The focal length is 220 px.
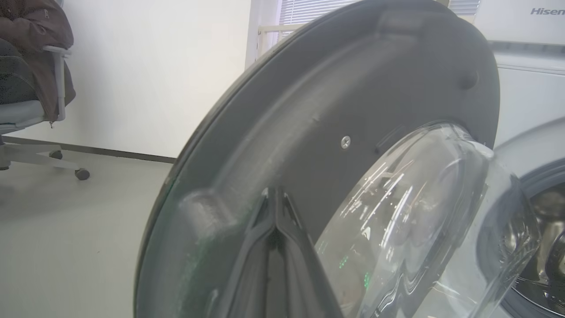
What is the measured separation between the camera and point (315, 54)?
0.351 ft

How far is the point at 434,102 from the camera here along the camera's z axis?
0.14 metres

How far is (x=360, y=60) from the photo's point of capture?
0.362 ft

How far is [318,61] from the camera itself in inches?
4.22

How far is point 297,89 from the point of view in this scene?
0.351ft

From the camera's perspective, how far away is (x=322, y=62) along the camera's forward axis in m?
0.11

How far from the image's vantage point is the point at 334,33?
107mm
